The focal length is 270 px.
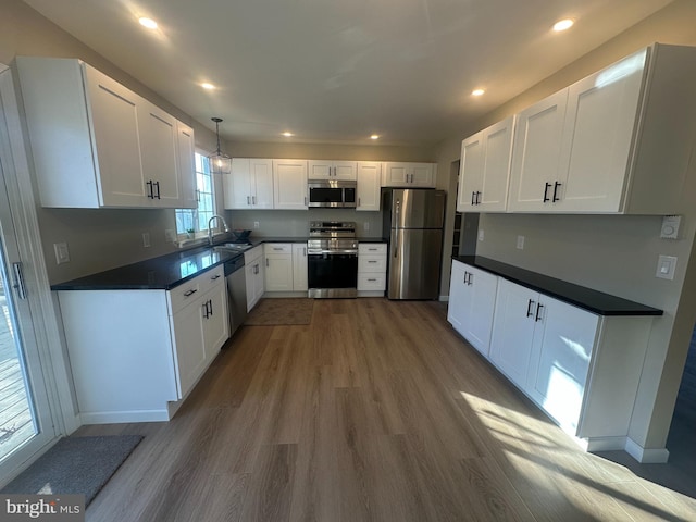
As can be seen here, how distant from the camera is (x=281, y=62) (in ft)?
7.00

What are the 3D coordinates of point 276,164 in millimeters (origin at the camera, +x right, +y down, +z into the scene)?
(-1152, -1557, 4418)

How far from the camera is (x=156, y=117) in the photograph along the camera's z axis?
2168mm

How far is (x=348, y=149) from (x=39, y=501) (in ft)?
16.1

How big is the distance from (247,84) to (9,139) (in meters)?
1.69

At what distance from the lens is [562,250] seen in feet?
7.13

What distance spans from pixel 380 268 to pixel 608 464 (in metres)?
3.25

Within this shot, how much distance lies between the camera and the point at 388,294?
4457 millimetres

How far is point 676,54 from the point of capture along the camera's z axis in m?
1.33

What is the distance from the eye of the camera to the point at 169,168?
2354 mm

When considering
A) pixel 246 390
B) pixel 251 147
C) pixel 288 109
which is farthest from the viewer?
pixel 251 147

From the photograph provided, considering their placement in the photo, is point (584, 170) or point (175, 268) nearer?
point (584, 170)

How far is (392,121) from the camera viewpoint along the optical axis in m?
3.51

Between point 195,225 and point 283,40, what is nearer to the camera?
point 283,40

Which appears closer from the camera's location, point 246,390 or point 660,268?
point 660,268

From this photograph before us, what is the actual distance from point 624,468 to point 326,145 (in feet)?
16.1

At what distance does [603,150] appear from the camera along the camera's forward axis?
1550mm

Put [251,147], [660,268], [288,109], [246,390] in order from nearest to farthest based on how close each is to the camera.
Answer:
[660,268]
[246,390]
[288,109]
[251,147]

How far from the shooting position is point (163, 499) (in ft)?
4.47

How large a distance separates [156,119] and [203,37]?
0.75 meters

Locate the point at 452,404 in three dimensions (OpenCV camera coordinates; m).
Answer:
(0.80, 1.09, 2.08)

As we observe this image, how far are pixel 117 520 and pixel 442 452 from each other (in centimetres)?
168

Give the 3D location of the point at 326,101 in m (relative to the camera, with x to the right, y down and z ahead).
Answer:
(-0.22, -1.69, 2.90)
